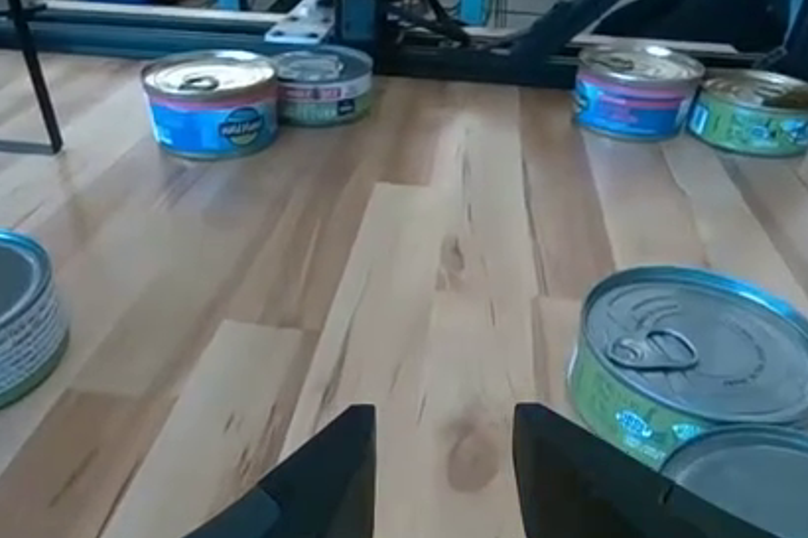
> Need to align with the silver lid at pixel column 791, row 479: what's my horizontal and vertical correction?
Shift it 10.0 cm to the right and 4.5 cm down.
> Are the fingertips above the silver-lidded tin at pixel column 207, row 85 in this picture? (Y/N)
N.
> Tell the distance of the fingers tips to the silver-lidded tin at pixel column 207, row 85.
That's about 34.6 cm.
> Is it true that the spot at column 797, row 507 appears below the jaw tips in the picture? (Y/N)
Y.
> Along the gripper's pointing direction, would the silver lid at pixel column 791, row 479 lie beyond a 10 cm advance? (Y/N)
N
